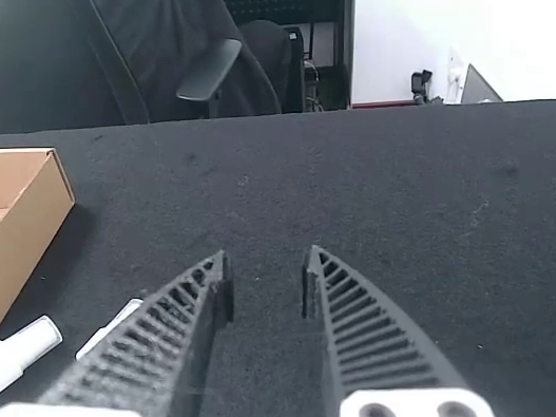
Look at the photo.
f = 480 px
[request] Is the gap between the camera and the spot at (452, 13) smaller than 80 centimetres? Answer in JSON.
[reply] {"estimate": false}
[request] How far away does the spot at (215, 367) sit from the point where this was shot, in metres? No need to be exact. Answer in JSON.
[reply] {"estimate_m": 0.25}
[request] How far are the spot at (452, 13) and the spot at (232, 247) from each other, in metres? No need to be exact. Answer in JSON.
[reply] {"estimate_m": 1.10}
